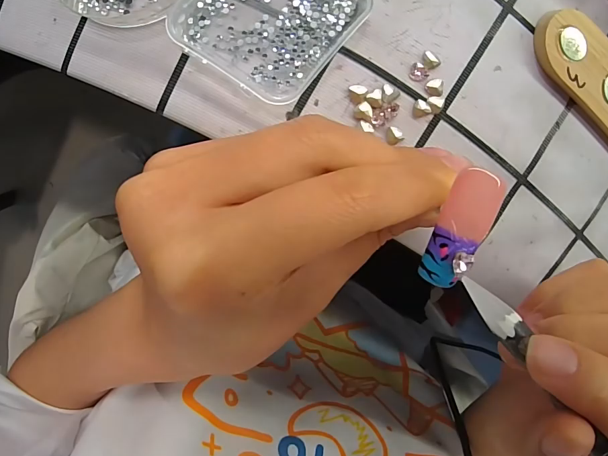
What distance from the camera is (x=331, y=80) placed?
121 millimetres

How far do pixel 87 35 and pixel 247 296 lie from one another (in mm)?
102

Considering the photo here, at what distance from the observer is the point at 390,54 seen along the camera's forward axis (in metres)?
0.118

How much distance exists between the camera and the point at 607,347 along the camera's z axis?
0.238ft

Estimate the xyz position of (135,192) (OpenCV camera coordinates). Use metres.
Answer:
(-0.038, -0.009, 0.088)

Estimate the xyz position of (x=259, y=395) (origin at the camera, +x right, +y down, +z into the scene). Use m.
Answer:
(-0.024, 0.093, 0.214)

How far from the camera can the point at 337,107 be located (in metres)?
0.124

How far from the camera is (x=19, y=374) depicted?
211mm

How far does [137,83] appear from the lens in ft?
0.388

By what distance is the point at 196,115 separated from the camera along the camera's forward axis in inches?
4.84

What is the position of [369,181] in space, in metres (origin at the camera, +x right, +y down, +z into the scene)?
(0.014, -0.010, 0.087)

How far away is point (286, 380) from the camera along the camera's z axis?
23.8 centimetres

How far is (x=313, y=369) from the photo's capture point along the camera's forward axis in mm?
257
